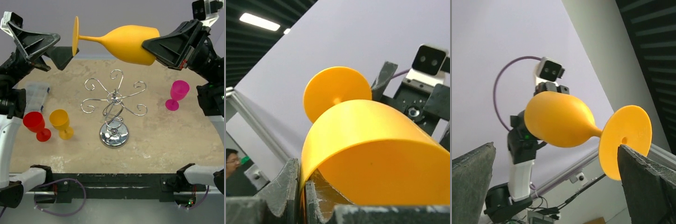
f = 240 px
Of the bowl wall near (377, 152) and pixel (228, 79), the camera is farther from pixel (228, 79).
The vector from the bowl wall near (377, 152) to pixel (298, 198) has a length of 9 centimetres.
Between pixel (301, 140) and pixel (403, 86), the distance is 51 centimetres.
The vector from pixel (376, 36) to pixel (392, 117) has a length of 65 centimetres.
